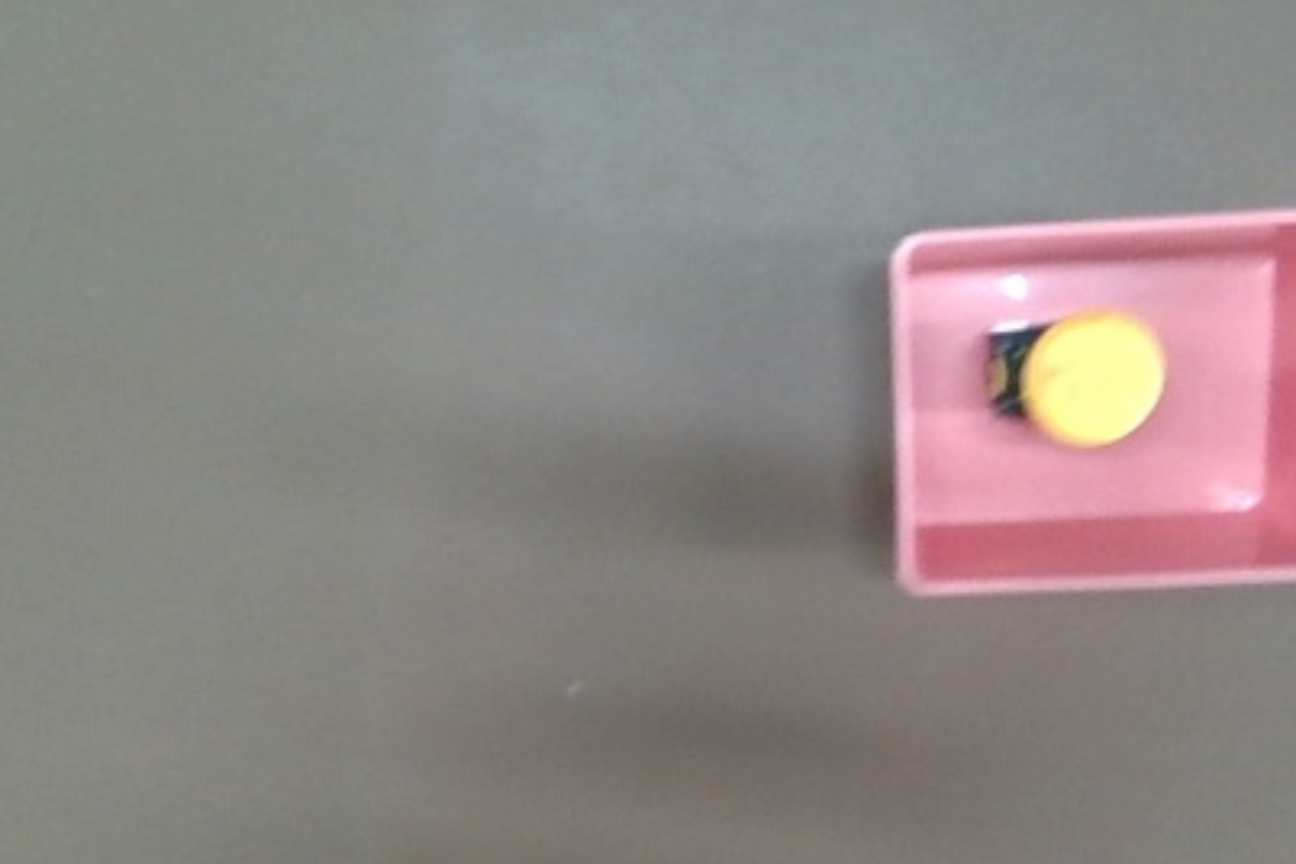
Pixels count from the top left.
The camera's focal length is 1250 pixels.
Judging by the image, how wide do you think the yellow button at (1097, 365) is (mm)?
40 mm
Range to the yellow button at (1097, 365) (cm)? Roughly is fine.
36 cm
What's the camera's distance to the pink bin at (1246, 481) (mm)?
441 mm
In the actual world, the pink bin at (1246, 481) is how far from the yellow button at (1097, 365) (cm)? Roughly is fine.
12 cm
